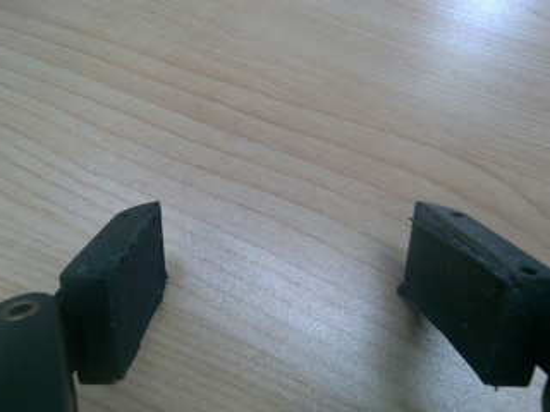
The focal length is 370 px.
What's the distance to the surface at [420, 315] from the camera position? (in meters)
Approx. 0.104 meters
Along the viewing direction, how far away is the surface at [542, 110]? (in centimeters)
Approx. 14.3 centimeters
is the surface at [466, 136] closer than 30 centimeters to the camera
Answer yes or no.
Yes
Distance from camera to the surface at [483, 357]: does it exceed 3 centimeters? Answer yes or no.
Yes
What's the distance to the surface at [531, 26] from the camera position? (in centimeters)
Approx. 16.8 centimeters
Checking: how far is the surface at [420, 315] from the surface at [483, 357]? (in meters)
Approx. 0.035 meters
